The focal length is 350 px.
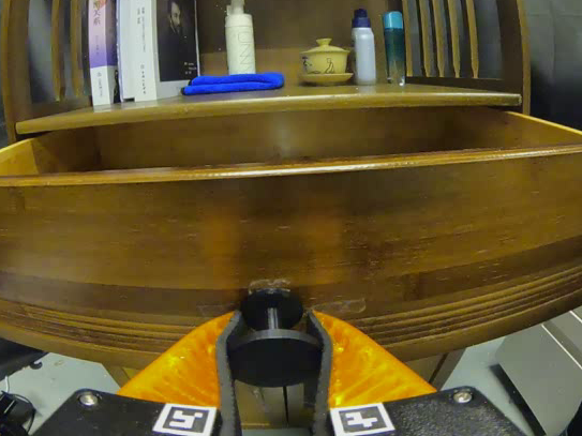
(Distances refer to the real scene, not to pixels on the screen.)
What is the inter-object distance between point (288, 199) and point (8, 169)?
0.266 m

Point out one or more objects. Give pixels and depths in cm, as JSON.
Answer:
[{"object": "white pump bottle", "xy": [240, 32], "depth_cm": 45.5}, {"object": "small lidded cup", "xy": [326, 62], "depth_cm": 46.7}, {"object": "drawer", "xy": [274, 220], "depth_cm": 13.5}, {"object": "round dark knob", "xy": [272, 348], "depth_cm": 11.7}, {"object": "folded blue cloth", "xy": [233, 83], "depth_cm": 45.0}]

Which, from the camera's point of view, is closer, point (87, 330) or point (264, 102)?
point (87, 330)

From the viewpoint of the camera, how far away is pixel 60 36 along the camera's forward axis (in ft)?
1.018

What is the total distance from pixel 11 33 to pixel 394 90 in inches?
16.55

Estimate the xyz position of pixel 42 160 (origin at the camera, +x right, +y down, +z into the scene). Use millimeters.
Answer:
(-252, -58, 287)

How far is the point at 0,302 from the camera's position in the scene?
15.3 centimetres

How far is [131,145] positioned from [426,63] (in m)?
0.475

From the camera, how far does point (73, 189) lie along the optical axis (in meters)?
0.125

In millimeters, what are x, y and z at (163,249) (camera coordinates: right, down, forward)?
(-52, 16, 139)

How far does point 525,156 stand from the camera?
12.8 cm

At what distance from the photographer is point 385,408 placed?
73mm

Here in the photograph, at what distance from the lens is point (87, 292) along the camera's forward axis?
0.490ft

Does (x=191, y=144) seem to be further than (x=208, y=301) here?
Yes

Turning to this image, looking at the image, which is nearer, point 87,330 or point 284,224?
point 284,224

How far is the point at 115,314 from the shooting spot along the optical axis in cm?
15.6

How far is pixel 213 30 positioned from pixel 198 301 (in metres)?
0.585

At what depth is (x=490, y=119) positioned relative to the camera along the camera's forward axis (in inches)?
12.68
